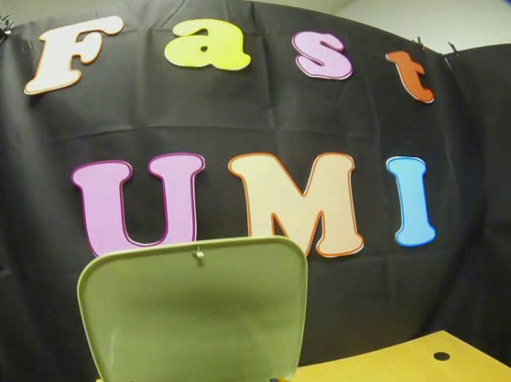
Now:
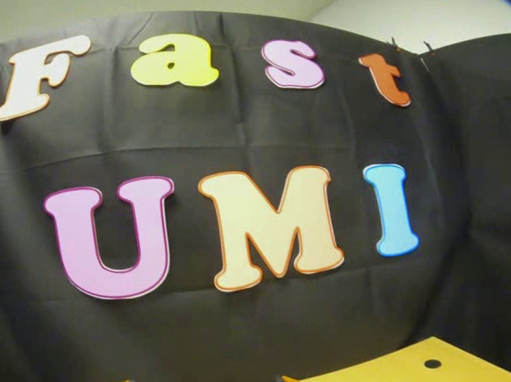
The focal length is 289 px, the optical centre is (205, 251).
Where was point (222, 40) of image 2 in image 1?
[253, 28]
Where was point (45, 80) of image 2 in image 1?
[77, 57]
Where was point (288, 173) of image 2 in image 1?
[314, 158]
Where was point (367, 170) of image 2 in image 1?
[390, 161]
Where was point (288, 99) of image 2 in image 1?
[316, 88]
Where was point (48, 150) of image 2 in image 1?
[79, 123]
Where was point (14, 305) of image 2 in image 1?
[33, 277]
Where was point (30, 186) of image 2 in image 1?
[58, 158]
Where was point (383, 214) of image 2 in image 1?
[403, 205]
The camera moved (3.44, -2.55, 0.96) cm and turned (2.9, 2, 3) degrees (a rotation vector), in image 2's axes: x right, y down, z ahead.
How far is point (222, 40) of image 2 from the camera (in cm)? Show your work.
Match in image 1: (253, 28)
Lens distortion: too large to triangulate
Depth ≈ 61.8 cm
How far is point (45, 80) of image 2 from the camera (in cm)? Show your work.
Match in image 1: (77, 57)
Lens distortion: too large to triangulate
Depth ≈ 56.0 cm
